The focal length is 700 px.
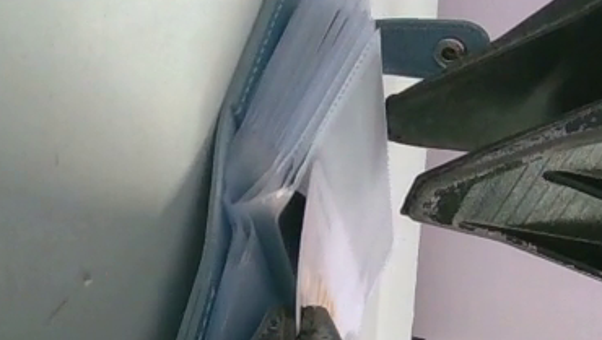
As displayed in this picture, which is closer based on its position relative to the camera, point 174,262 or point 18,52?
point 18,52

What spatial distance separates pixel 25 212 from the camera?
0.090 m

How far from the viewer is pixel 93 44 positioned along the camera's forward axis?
103 millimetres

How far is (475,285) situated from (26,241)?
56.6 cm

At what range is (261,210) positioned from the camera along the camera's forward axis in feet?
0.450

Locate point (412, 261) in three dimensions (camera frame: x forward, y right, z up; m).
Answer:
(0.521, 0.083, -0.069)

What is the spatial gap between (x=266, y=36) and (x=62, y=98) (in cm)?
7.3

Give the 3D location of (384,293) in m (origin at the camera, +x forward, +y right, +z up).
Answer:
(0.405, 0.049, -0.073)

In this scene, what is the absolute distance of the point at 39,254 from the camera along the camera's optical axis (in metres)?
0.094

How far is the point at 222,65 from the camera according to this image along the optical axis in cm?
14.8

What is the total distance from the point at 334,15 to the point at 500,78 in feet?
0.213

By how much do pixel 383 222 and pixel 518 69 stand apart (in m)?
0.061

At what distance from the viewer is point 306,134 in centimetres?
14.8

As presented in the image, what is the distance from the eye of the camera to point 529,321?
60.9 cm

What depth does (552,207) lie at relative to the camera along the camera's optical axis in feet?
0.618

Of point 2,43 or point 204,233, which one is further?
point 204,233

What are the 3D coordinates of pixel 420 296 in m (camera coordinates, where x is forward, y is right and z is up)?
(0.633, 0.109, -0.117)

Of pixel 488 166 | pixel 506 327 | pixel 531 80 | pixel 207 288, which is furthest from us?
pixel 506 327

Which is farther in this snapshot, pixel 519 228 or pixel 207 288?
pixel 519 228

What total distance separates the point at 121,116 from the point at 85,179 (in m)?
0.014

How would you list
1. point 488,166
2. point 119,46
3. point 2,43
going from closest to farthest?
point 2,43
point 119,46
point 488,166

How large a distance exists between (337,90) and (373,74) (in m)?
0.023

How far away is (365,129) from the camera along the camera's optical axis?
7.24 inches
